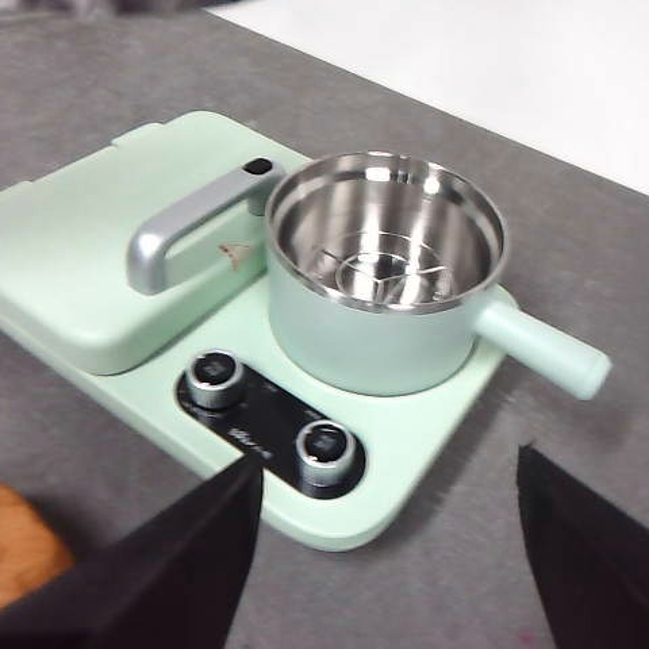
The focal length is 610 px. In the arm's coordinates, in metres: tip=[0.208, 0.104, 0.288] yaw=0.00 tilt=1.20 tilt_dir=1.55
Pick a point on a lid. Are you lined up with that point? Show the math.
Lid: at (56, 256)
Where the gripper would land if lowered straight down: below the image
Error right in the image ≈ -0.211 m
Error up in the image ≈ 0.258 m
Image right, in the arm's axes = (cos(yaw), sin(yaw)) = (cos(0.00), sin(0.00)) = (1.000, 0.000)
Image up, in the arm's axes = (-sin(yaw), cos(yaw)) = (0.000, 1.000)
Move = error right × image right + error up × image up = -0.211 × (1.000, 0.000) + 0.258 × (0.000, 1.000) = (-0.211, 0.258) m
New position = tip + move = (0.208, 0.104) + (-0.211, 0.258) = (-0.003, 0.362) m
Length of the move = √((-0.211)² + 0.258²) = 0.333 m
Lined up (within 0.02 m)? 0.333 ≥ 0.02, so no
